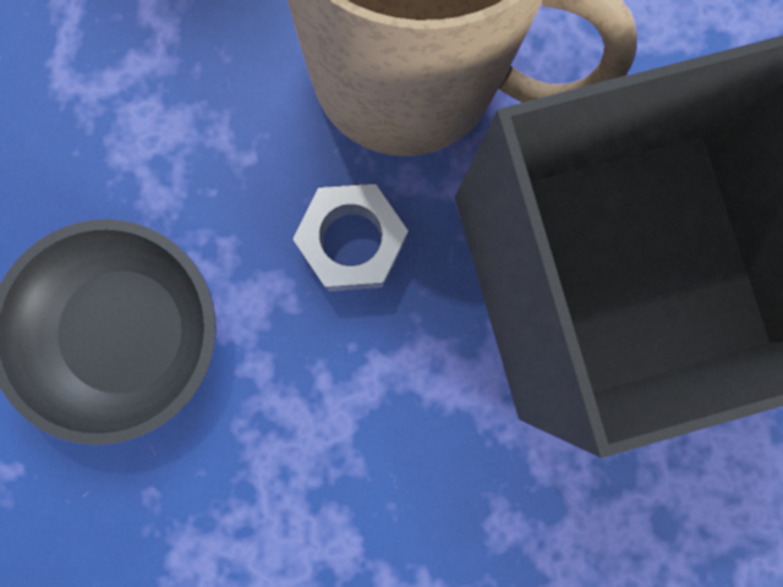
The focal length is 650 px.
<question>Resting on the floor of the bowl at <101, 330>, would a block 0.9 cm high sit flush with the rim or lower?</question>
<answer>Yes</answer>
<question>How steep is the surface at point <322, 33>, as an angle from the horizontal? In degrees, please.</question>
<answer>90</answer>
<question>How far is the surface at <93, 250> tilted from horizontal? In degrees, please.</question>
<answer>46</answer>
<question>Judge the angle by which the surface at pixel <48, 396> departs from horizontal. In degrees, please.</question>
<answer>51</answer>
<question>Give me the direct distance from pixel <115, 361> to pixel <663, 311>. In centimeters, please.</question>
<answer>22.4</answer>
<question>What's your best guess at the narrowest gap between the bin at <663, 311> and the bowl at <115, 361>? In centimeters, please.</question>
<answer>10.4</answer>
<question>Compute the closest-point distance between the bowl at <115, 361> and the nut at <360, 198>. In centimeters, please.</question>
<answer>3.7</answer>
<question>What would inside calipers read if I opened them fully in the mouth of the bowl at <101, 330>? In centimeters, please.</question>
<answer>7.7</answer>
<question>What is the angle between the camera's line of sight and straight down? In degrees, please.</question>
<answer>5</answer>
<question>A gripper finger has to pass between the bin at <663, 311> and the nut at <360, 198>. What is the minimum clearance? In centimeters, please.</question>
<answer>2.5</answer>
